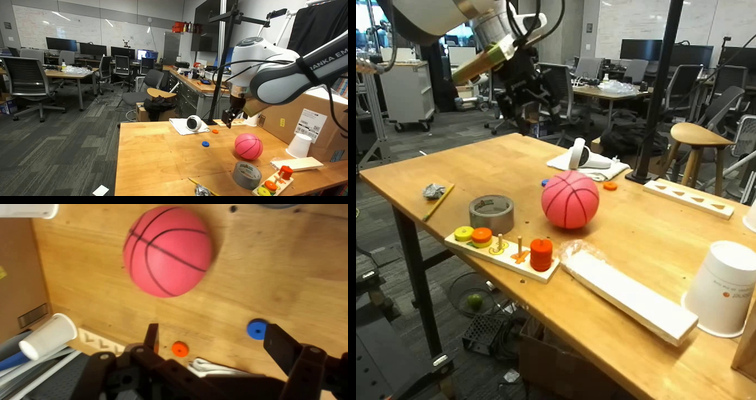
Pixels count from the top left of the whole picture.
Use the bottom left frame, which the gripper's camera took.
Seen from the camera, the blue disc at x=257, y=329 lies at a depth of 13.2 in.
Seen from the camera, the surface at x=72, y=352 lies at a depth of 45.7 in.
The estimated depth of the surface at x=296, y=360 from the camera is 3.9 in.
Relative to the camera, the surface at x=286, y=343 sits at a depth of 5.1 in.
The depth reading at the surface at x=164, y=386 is 3.5 in.
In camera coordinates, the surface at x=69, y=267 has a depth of 18.1 in.
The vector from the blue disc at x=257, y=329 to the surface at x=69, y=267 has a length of 16.6 in.
